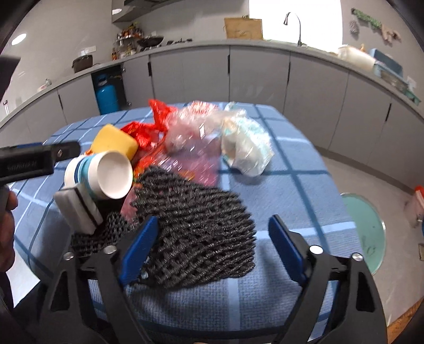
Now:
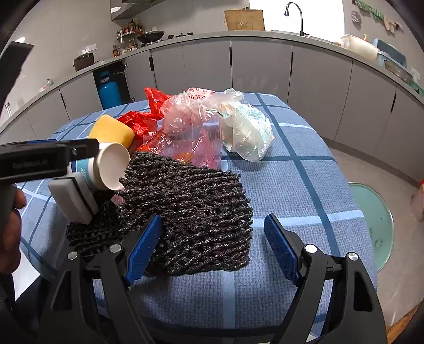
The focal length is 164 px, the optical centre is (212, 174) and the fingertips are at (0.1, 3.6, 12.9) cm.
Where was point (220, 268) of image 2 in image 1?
[230, 275]
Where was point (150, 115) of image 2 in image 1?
[152, 126]
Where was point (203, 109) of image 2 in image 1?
[206, 124]
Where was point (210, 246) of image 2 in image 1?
[222, 255]
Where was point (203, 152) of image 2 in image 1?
[206, 167]
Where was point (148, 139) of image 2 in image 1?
[150, 150]
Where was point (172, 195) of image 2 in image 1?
[188, 208]
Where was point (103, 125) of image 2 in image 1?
[107, 135]
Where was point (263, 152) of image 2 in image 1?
[263, 168]
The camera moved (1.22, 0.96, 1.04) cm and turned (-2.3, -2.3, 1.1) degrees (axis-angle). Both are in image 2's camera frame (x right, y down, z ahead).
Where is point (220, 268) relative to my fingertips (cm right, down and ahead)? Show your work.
In image 1: (230, 275)
Lens distortion: too large to triangulate
Depth by eye ≈ 11.9 cm
Right of the camera ≈ 0.6 cm
Down from the camera ≈ 7.8 cm
From the fingertips = (right, down, depth) - fingertips = (0.6, 7.8, 11.9) - (0.1, 3.6, 12.9) = (0.5, 4.2, -1.0) cm
Is that point where the fingertips would close? no
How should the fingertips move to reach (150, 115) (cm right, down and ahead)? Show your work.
In image 1: (152, 126)
Lens distortion: too large to triangulate
Depth by eye ≈ 24.8 cm
Right of the camera ≈ -10.4 cm
Down from the camera ≈ -9.8 cm
From the fingertips = (right, down, depth) - fingertips = (-10.4, -9.8, 24.8) - (0.1, 3.6, 12.9) = (-10.5, -13.4, 11.9) cm
Is that point where the fingertips would close? no
